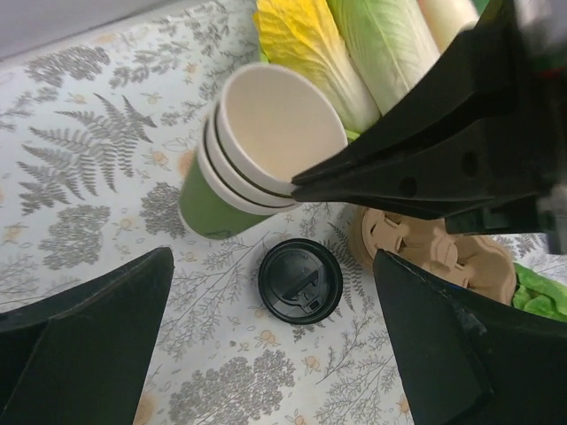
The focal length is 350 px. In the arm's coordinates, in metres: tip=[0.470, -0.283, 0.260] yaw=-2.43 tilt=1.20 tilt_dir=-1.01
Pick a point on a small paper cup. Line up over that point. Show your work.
Small paper cup: at (280, 127)
Going straight down, the gripper lands at: (197, 294)
Error right in the image ≈ 0.030 m
Error up in the image ≈ 0.109 m
Image right, in the arm's axes = (cos(yaw), sin(yaw)) = (cos(-2.43), sin(-2.43)) = (-0.757, -0.653)
Image up, in the arm's axes = (-sin(yaw), cos(yaw)) = (0.653, -0.757)
Move = error right × image right + error up × image up = 0.030 × (-0.757, -0.653) + 0.109 × (0.653, -0.757) = (0.048, -0.102) m
New position = tip + move = (0.470, -0.283) + (0.048, -0.102) = (0.518, -0.385) m
Length of the move = √(0.048² + (-0.102)²) = 0.113 m
Lined up to begin with (within 0.02 m)? 0.113 ≥ 0.02, so no
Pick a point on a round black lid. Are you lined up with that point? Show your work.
Round black lid: at (299, 276)
Going straight down, the gripper lands at: (197, 294)
Error right in the image ≈ 0.109 m
Error up in the image ≈ 0.021 m
Image right, in the arm's axes = (cos(yaw), sin(yaw)) = (cos(-2.43), sin(-2.43)) = (-0.757, -0.653)
Image up, in the arm's axes = (-sin(yaw), cos(yaw)) = (0.653, -0.757)
Move = error right × image right + error up × image up = 0.109 × (-0.757, -0.653) + 0.021 × (0.653, -0.757) = (-0.069, -0.087) m
New position = tip + move = (0.470, -0.283) + (-0.069, -0.087) = (0.401, -0.370) m
Length of the move = √((-0.069)² + (-0.087)²) = 0.111 m
Lined up (within 0.02 m)? 0.111 ≥ 0.02, so no
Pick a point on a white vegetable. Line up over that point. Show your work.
White vegetable: at (447, 17)
Going straight down, the gripper lands at: (197, 294)
Error right in the image ≈ 0.241 m
Error up in the image ≈ 0.306 m
Image right, in the arm's axes = (cos(yaw), sin(yaw)) = (cos(-2.43), sin(-2.43)) = (-0.757, -0.653)
Image up, in the arm's axes = (-sin(yaw), cos(yaw)) = (0.653, -0.757)
Move = error right × image right + error up × image up = 0.241 × (-0.757, -0.653) + 0.306 × (0.653, -0.757) = (0.017, -0.389) m
New position = tip + move = (0.470, -0.283) + (0.017, -0.389) = (0.487, -0.672) m
Length of the move = √(0.017² + (-0.389)²) = 0.389 m
Lined up to begin with (within 0.02 m)? 0.389 ≥ 0.02, so no
